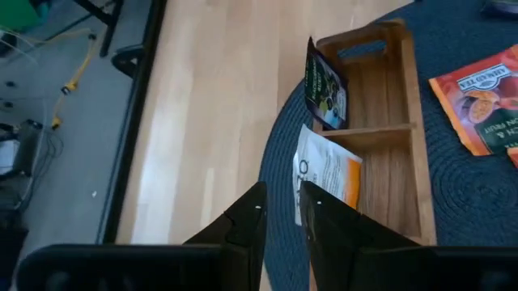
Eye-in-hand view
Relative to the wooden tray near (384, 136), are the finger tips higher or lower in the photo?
The finger tips are lower in the photo.
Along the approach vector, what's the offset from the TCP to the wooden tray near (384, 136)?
9.8cm.
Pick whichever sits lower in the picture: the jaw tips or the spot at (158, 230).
In the picture, the spot at (158, 230) appears lower than the jaw tips.
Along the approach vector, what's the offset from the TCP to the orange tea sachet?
11.4cm.
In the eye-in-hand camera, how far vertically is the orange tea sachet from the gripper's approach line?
Shift 2.8cm up to line up.
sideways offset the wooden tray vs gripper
For the wooden tray: 8.5cm right.
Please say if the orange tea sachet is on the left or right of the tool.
Right for the orange tea sachet.
